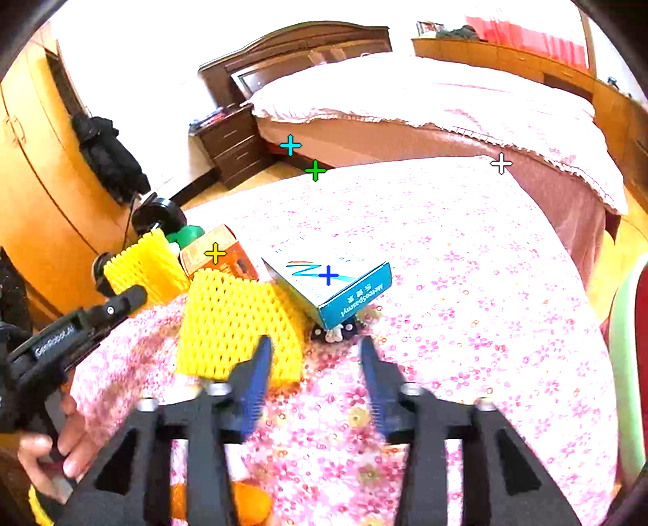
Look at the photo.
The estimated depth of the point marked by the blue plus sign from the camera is 5.5 inches.
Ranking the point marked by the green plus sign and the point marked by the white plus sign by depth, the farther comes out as the point marked by the green plus sign.
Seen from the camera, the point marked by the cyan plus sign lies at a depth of 52.2 inches.
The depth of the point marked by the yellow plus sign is 6.9 inches.
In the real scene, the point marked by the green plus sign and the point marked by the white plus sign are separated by 42.3 inches, point to point.
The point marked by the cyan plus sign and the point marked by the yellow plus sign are 54.2 inches apart.
